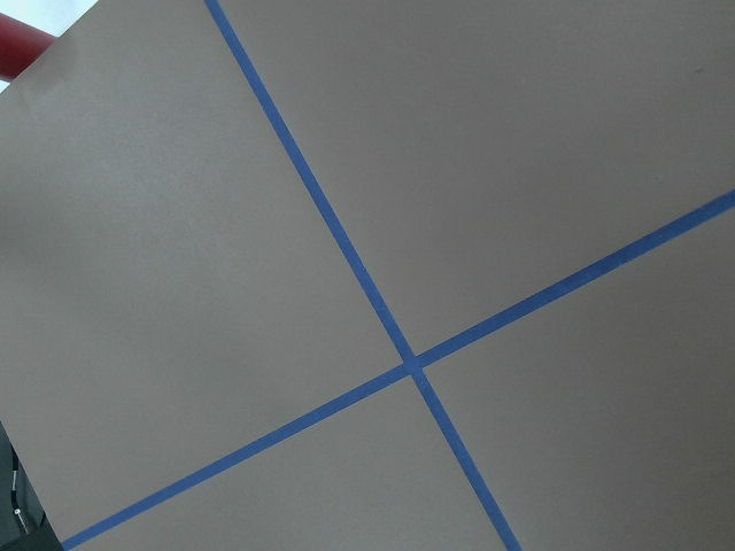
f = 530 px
> Which is the closer of the two, pixel (729, 432) or pixel (270, 426)?
pixel (729, 432)
> Work out how far pixel (200, 361) is from the camera's viewpoint. In centimetres, please. Round it.
45 centimetres
> Pixel (422, 319) and pixel (44, 293): which one is nearer to the camera?
pixel (422, 319)
> Where along the depth axis is pixel (423, 285), counting from the camera? In centimetres, please. Round it.
39 centimetres
> In this picture, how far from the camera is pixel (310, 119)? In centimetres, please. Round it.
41 centimetres
> In the actual world, pixel (200, 361) is how far from pixel (423, 285)? In centimetres, please. Round it.
20 centimetres
